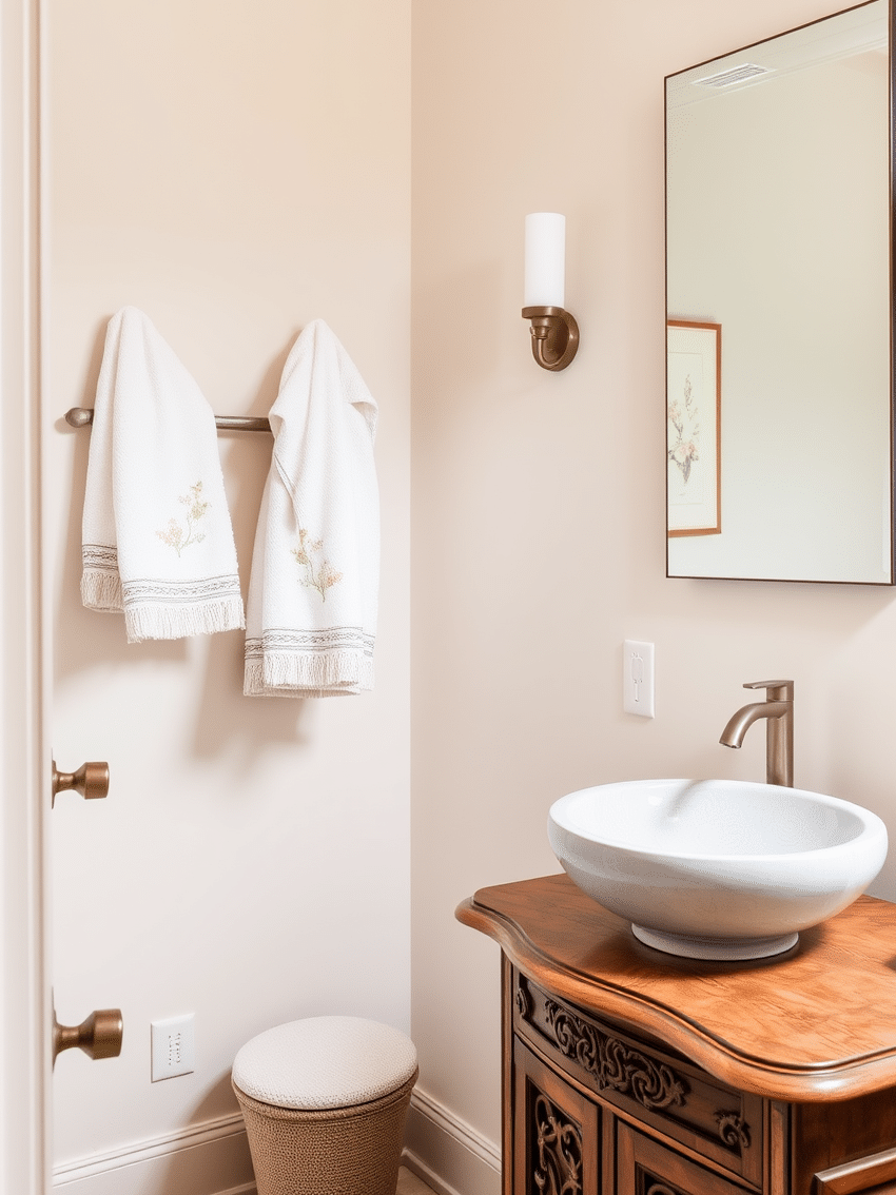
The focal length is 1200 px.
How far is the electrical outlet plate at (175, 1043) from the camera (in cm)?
227.1
